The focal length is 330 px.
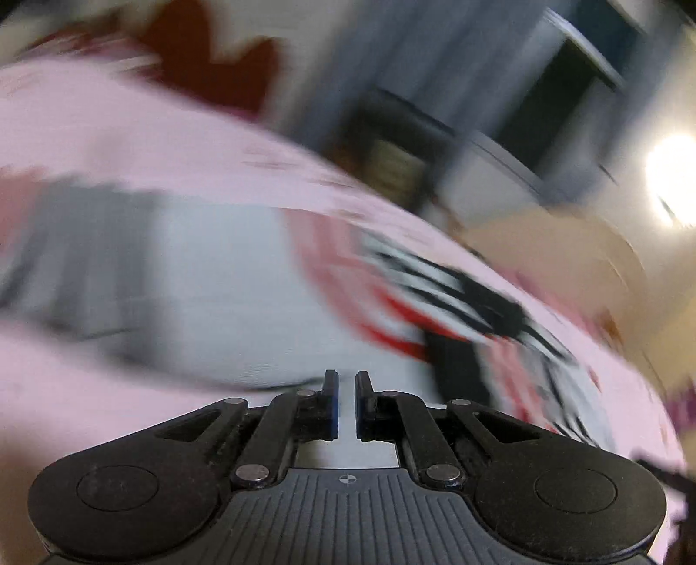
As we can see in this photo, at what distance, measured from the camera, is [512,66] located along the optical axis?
1062 mm

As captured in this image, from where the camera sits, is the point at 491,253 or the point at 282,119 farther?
the point at 491,253

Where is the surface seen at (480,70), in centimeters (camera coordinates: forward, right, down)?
(110.3, 58.2, -104.5)

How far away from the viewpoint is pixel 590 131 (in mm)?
1267

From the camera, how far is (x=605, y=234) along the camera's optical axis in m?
1.52

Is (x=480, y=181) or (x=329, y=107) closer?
(x=329, y=107)

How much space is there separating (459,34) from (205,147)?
1424 millimetres

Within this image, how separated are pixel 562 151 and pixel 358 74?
1.20 m

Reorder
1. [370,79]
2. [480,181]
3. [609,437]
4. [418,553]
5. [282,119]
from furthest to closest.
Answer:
[480,181], [282,119], [370,79], [609,437], [418,553]

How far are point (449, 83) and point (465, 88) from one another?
3.03 inches

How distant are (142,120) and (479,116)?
1426mm

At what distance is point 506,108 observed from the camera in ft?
4.35

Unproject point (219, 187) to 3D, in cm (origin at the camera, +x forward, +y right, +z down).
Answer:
(24.3, -10.7, -9.6)

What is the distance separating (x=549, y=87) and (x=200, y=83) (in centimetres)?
179.1

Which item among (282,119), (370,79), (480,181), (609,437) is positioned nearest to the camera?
(609,437)

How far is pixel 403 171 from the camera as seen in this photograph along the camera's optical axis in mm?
1273

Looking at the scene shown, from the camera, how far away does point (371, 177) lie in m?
1.26

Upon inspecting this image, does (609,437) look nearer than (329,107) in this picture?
Yes

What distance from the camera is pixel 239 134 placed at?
34.2cm

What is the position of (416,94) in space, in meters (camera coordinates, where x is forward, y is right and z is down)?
(1.232, 0.298, -0.936)

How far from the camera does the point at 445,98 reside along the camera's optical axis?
1.21 metres

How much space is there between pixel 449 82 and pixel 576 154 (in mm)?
869

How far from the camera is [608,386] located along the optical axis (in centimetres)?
42.3
